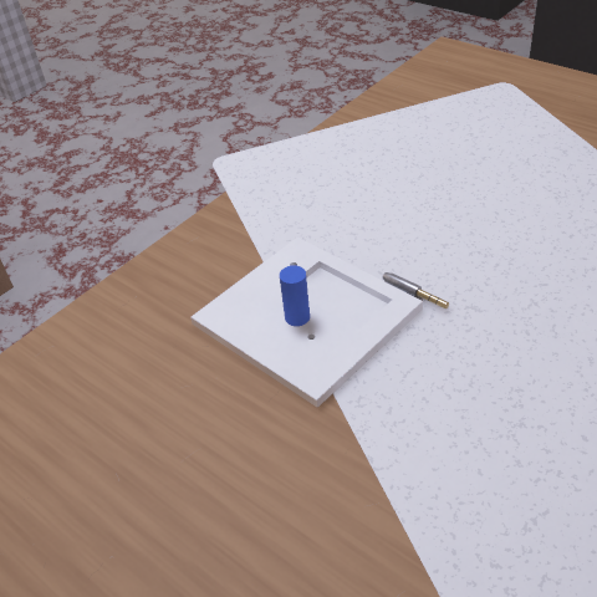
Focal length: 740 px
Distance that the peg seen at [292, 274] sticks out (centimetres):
4.9
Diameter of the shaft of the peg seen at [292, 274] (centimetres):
2.2
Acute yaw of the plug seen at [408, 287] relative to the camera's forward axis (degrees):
45
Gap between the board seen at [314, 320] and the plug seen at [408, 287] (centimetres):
0.4
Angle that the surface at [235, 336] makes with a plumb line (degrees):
89
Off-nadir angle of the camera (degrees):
47
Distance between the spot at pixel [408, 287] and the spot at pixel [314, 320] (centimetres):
8.9
